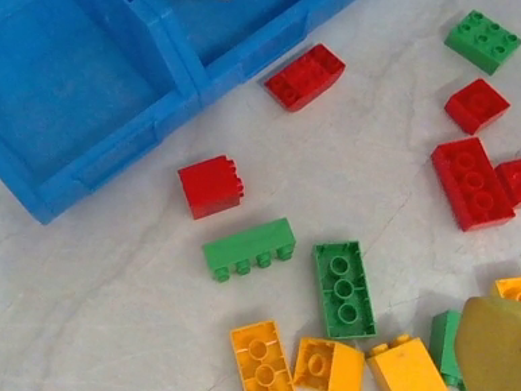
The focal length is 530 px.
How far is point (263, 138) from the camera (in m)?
0.440
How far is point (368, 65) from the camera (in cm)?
46.0
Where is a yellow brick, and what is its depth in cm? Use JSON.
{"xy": [413, 388], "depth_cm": 31.8}
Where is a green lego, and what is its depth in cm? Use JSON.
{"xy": [477, 38], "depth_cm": 43.4}
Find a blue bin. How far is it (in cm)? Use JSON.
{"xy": [63, 62], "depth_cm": 49.3}
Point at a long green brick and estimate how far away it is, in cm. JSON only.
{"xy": [345, 298], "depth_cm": 35.4}
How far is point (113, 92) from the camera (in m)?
0.472
